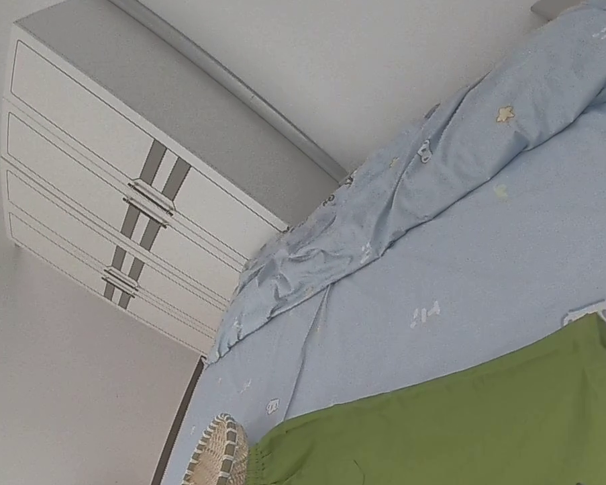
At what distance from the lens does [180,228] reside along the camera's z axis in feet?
5.66

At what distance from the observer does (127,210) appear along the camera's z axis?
1.74 meters

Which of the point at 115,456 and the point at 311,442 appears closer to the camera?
the point at 311,442

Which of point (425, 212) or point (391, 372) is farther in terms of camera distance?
point (425, 212)

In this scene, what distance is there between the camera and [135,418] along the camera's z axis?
10.280 ft

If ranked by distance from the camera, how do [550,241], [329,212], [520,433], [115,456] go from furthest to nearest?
[115,456], [329,212], [550,241], [520,433]

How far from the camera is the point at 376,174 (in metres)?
0.82

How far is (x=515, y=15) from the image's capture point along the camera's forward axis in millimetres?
1104

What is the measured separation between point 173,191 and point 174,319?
1108mm

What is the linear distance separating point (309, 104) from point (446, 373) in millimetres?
1551

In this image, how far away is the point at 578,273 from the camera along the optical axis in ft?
0.91

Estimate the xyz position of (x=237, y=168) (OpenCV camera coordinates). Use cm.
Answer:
(-27.5, -31.0, 152.0)

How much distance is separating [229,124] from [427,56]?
89.0 cm

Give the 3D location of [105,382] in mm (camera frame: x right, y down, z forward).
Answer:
(-2005, 1227, 3153)

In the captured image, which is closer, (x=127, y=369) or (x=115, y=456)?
(x=115, y=456)

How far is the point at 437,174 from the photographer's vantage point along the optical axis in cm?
60.5

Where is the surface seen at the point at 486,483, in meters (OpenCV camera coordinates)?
(0.140, 0.191, 0.207)

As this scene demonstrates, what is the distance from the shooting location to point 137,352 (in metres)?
3.49

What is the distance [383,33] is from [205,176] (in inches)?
35.78

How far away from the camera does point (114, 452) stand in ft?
9.33

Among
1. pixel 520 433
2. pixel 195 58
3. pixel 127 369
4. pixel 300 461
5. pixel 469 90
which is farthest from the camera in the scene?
pixel 127 369

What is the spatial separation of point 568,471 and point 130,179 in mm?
1788

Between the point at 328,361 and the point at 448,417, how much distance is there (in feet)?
1.06
